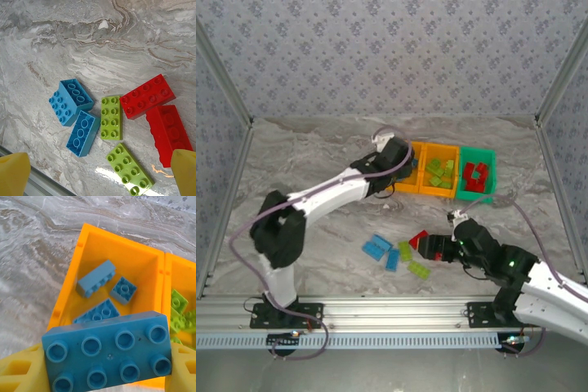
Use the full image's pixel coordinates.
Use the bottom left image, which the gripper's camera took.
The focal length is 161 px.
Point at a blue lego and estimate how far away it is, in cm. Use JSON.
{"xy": [106, 355], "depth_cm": 7.1}
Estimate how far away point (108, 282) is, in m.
0.270
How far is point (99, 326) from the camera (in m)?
0.071
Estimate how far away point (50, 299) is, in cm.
23.9
